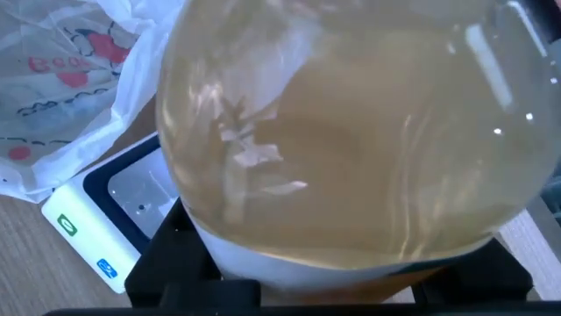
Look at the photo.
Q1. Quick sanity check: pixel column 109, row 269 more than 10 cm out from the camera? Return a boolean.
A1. true

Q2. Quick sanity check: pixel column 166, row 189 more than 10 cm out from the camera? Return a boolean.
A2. true

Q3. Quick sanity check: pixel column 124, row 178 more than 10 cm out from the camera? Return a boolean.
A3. true

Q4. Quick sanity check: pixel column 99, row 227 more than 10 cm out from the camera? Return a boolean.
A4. true

